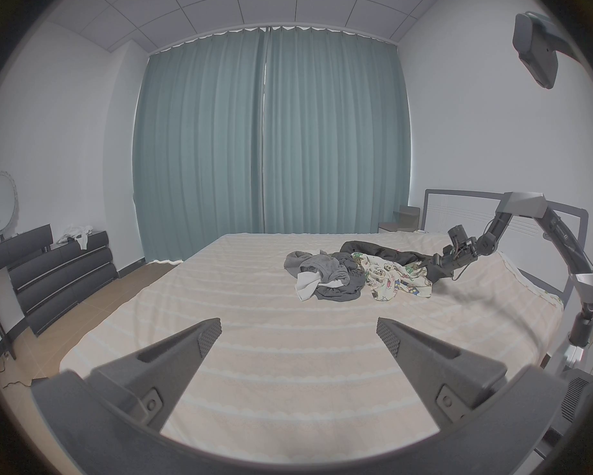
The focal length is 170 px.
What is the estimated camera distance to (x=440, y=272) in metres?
0.464

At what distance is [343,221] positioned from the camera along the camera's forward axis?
1.736 metres

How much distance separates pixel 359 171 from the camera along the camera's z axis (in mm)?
1604

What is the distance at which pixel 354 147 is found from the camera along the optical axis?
153.2cm

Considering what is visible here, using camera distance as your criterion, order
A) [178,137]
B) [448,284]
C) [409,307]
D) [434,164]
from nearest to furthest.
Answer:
[409,307]
[448,284]
[434,164]
[178,137]

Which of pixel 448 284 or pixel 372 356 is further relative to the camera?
pixel 448 284

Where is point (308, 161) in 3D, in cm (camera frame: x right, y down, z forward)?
(11.5, -75.0, 155.2)

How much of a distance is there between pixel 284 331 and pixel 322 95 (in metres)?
1.977

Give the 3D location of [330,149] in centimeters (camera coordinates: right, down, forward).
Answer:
(33.5, -87.4, 153.2)

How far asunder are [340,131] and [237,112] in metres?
1.064

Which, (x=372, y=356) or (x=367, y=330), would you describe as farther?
(x=367, y=330)

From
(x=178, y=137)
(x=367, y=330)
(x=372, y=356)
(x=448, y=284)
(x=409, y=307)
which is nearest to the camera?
(x=372, y=356)

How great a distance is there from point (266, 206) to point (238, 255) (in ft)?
2.650

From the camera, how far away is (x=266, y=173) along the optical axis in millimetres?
1562

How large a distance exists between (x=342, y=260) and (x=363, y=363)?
1.238 feet

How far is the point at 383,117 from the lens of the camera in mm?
1457

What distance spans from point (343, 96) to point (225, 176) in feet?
4.921

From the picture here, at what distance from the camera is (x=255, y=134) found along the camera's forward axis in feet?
4.797

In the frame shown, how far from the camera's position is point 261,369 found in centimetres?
28.9

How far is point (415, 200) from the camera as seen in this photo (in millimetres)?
1587

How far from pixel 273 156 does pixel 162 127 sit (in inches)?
55.05

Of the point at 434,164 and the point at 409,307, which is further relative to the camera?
the point at 434,164

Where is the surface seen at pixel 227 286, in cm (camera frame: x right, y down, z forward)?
(-27.1, 19.3, 61.9)
